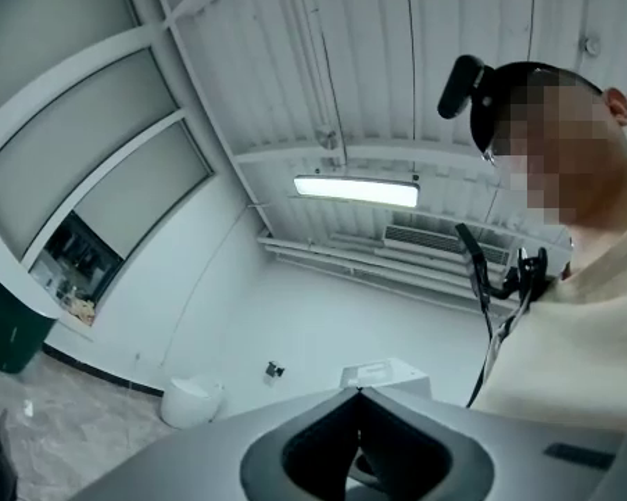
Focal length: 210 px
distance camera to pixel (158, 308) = 2.08 metres
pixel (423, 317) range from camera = 2.12 metres
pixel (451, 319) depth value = 2.00 metres
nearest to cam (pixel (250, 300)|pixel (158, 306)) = pixel (158, 306)
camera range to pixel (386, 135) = 1.58 metres
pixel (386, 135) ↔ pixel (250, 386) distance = 2.87 metres
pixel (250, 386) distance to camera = 2.11 metres
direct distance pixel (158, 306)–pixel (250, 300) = 1.22 metres
